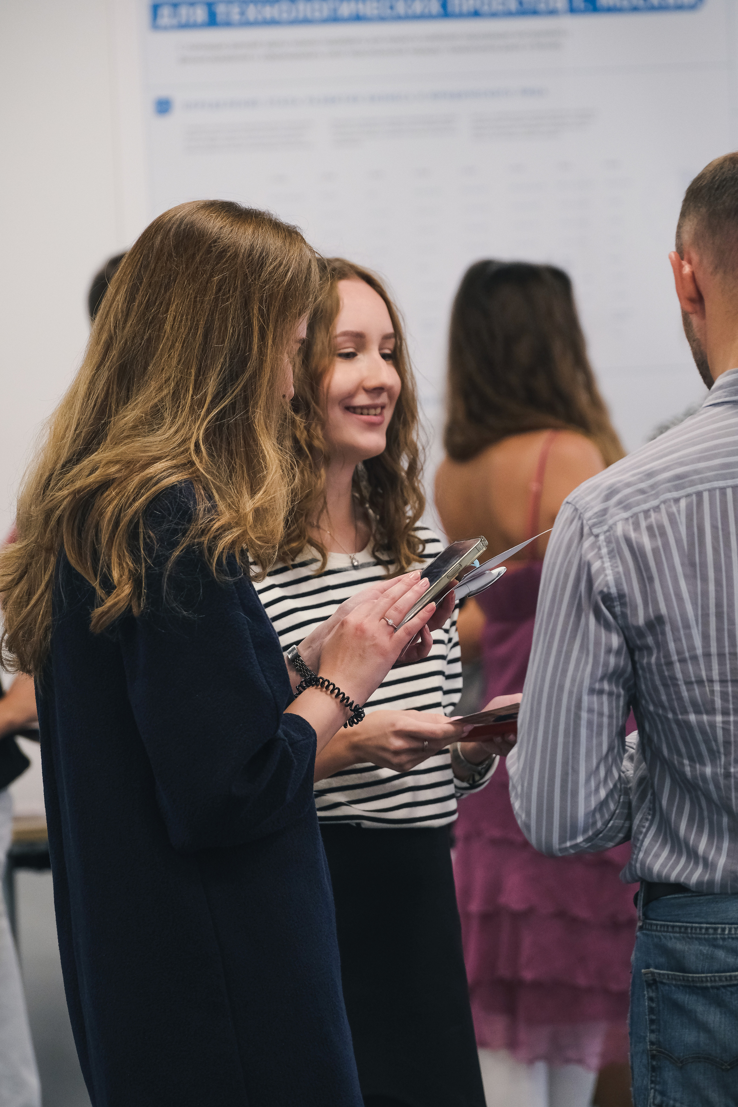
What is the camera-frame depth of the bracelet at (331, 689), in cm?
735.0
